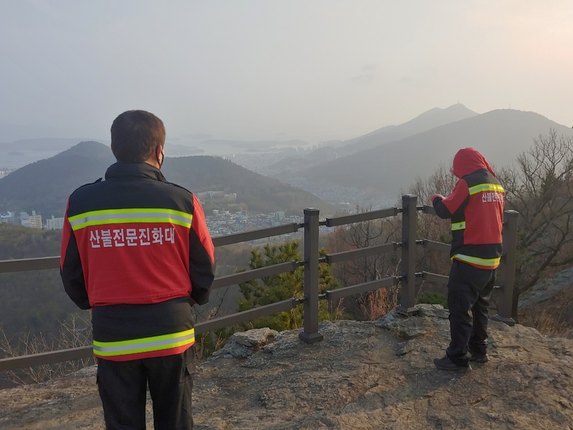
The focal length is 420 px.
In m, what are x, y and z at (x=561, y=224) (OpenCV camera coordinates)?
(12.53, 0.45, 19.44)

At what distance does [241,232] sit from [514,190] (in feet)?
59.4

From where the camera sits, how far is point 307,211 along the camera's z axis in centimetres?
418

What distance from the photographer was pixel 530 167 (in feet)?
62.4

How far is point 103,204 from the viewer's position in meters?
1.85

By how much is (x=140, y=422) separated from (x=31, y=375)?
5.04 meters

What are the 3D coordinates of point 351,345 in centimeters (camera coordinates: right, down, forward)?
(66, 132, 432)

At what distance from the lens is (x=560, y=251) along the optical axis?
18.0m

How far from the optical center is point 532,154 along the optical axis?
19.3 m

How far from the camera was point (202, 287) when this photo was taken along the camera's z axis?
82.4 inches

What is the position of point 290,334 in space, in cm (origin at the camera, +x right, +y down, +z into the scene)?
(4, 133, 476)

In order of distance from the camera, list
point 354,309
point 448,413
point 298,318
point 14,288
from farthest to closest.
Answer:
point 14,288, point 354,309, point 298,318, point 448,413

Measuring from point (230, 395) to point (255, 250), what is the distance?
651cm

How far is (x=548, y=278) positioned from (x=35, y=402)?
63.3ft

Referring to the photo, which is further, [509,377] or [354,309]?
[354,309]

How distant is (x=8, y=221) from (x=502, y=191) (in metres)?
51.3

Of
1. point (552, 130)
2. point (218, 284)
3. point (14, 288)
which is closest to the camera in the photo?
point (218, 284)

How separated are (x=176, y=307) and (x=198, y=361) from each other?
2.70m

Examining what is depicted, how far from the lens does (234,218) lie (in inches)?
1272

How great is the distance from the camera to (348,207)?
38.7m

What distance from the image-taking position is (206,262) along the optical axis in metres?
2.09

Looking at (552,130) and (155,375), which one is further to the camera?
(552,130)
